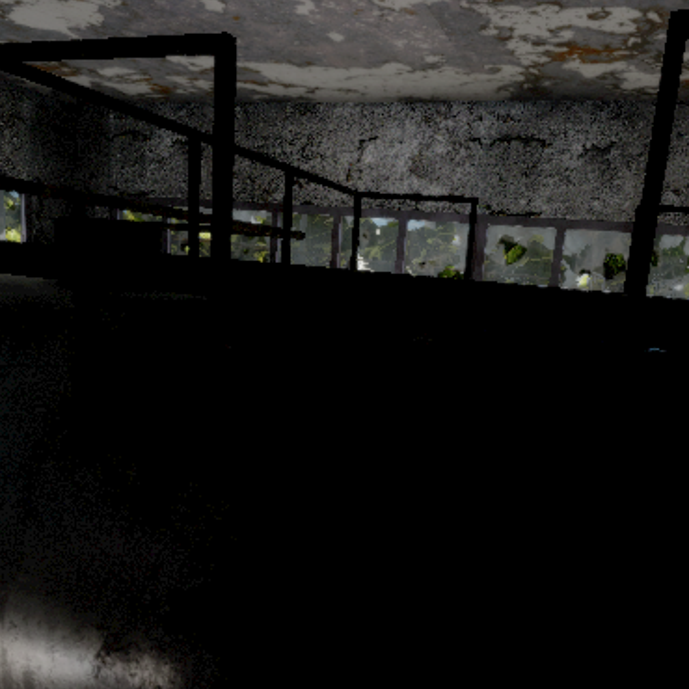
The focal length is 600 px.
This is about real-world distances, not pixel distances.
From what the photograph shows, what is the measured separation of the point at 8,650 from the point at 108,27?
830 cm

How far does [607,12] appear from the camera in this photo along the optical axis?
633cm

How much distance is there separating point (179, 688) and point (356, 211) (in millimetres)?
4402

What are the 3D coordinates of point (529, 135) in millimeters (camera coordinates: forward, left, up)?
(9720, -3095, 3399)

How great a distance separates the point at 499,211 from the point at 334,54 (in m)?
3.52

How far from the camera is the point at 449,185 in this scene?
10363 millimetres

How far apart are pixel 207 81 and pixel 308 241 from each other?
125 feet

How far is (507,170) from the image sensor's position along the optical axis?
32.5ft

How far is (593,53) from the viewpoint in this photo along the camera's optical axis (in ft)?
24.4

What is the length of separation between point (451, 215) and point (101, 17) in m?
5.69

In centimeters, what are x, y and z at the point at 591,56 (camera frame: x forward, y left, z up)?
(757, -320, 365)

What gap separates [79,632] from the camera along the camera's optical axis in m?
2.76

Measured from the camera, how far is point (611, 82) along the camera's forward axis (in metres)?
8.39

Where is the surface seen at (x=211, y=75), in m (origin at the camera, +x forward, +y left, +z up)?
(10.46, 2.06, 4.36)

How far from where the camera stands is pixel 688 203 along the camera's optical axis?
28.7 ft

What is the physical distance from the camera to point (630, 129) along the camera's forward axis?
9.05m

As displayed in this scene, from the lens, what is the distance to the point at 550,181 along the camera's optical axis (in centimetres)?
963

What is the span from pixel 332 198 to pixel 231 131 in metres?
9.39
